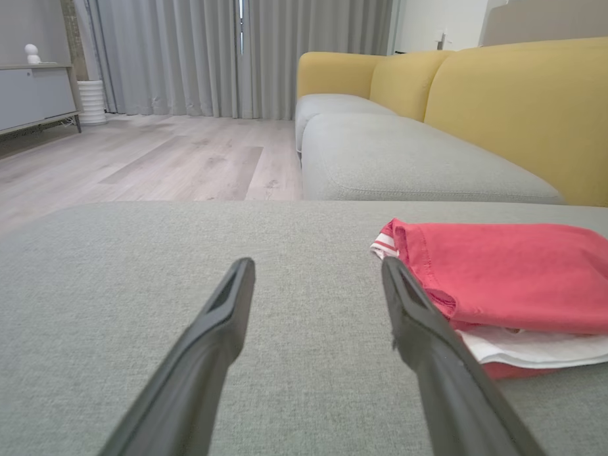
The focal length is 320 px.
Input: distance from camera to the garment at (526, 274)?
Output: ~23.8 centimeters
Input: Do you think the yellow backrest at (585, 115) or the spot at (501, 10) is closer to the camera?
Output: The yellow backrest at (585, 115)
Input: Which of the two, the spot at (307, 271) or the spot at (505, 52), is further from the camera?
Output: The spot at (505, 52)
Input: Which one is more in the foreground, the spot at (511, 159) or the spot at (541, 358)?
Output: The spot at (541, 358)
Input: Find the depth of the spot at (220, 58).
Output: ~335.3 centimeters
